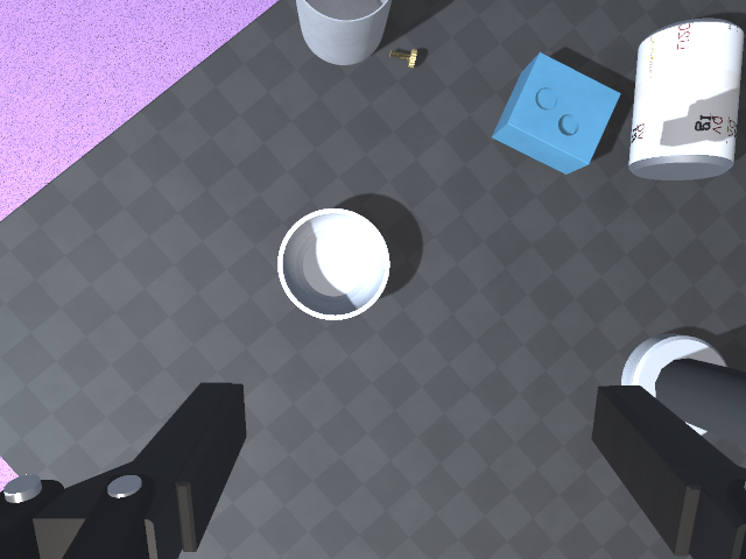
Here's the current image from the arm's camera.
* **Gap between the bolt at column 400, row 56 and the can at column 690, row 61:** 184 mm
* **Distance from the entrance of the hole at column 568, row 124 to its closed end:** 7 mm
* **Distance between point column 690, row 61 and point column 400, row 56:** 223 mm
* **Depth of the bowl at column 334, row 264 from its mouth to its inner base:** 32 mm
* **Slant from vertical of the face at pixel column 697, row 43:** 65°
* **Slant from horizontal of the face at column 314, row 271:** 0°
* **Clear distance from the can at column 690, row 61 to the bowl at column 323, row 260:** 215 mm
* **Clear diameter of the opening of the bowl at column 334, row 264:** 79 mm
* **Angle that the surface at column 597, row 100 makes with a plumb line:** 90°
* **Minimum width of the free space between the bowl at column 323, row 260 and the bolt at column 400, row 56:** 139 mm
